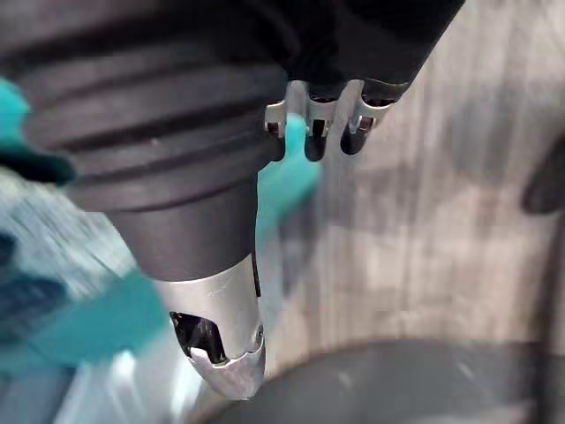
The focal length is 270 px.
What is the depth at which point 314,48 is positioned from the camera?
68 mm

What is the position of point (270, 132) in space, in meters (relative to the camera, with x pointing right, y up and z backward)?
(-0.003, 0.047, -0.144)

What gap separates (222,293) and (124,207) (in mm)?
27

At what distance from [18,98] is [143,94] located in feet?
0.362

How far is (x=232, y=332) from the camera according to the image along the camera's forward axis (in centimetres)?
6.5

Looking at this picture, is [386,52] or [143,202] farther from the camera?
[386,52]

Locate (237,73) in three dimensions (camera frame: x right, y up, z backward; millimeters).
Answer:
(-7, 26, -46)

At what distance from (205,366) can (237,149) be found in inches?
2.11

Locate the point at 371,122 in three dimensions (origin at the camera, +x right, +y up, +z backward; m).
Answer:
(0.049, 0.051, -0.139)

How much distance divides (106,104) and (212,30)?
2.0cm

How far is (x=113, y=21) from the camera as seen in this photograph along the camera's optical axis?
3.6 cm

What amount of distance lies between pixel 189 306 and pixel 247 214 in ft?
0.081

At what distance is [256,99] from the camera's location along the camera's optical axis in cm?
5.1

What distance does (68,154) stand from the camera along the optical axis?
1.71 inches

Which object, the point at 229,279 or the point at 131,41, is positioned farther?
the point at 229,279

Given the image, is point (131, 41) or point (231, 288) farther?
point (231, 288)

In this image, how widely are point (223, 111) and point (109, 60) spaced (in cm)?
1.7

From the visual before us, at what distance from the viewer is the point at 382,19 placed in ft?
0.200

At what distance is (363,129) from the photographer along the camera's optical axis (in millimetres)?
147

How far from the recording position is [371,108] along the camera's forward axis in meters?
0.125

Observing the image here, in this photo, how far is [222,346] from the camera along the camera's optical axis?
0.065 metres
